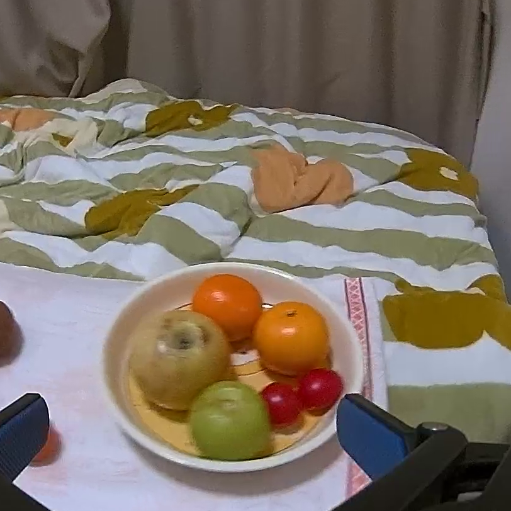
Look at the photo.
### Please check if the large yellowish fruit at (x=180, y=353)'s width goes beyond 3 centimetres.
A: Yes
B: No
A

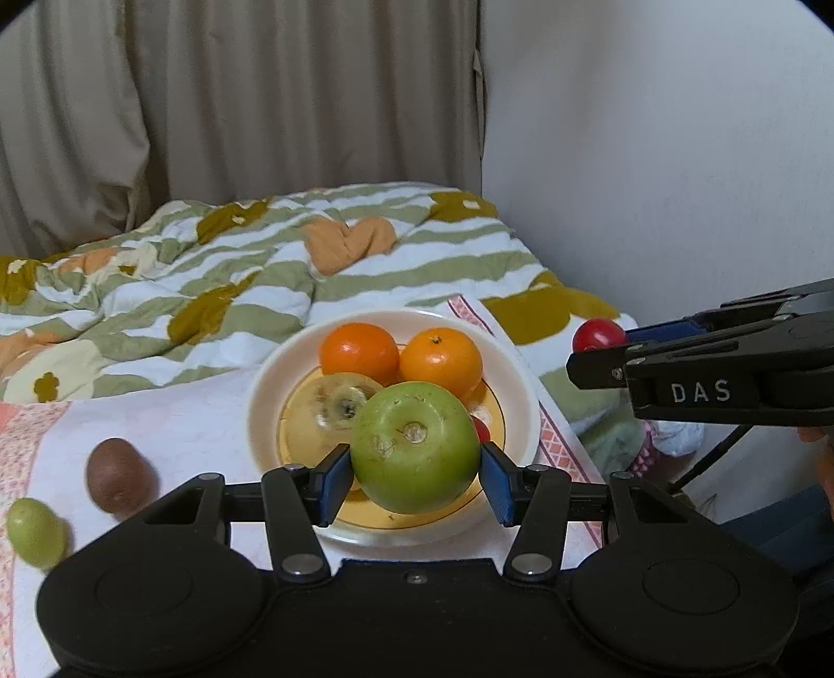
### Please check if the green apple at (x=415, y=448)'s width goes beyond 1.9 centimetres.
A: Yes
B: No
A

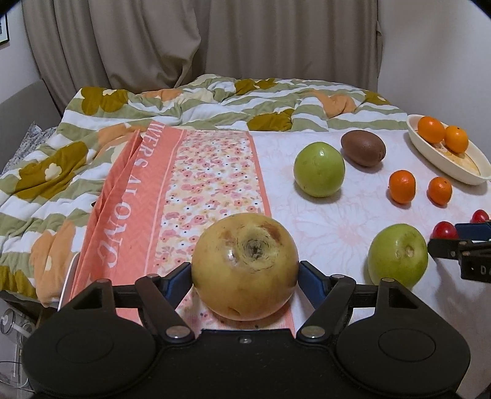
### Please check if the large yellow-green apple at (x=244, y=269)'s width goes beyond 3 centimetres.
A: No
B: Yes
B

